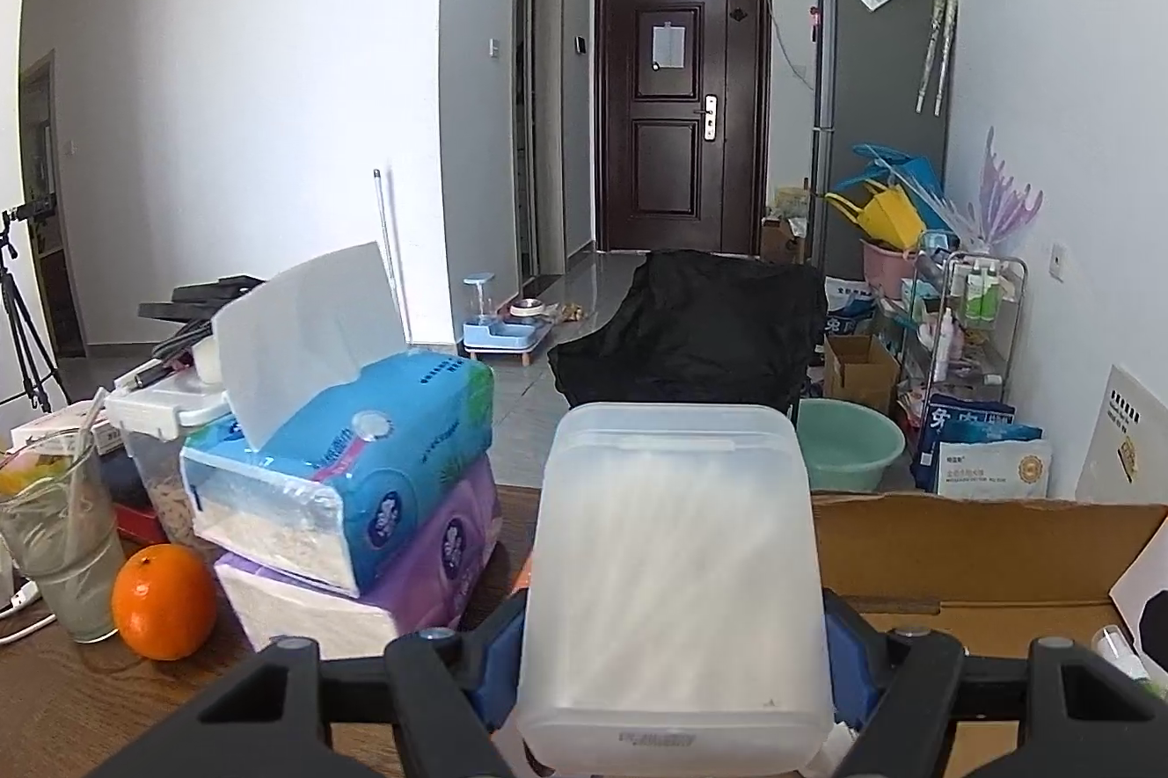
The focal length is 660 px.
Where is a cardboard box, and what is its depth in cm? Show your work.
Position in the image: (858, 373)
Opposite edges: (825, 362), (897, 380)
Size in the image = √((897 − 825)² + (380 − 362)²) = 74 px
Real size ≈ 24.2 cm
Depth = focal length × real size / size in the image = 660 × 24.2 / 74 = 215.8 cm
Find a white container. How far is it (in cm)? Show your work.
Position in the image: (673, 618)
Opposite edges: (529, 590), (819, 594)
Size in the image = √((819 − 529)² + (594 − 590)²) = 290 px
Real size ≈ 5.5 cm
Depth = focal length × real size / size in the image = 660 × 5.5 / 290 = 12.5 cm
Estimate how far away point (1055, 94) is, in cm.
137.0
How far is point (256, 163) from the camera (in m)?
2.284
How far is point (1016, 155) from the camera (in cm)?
169.4
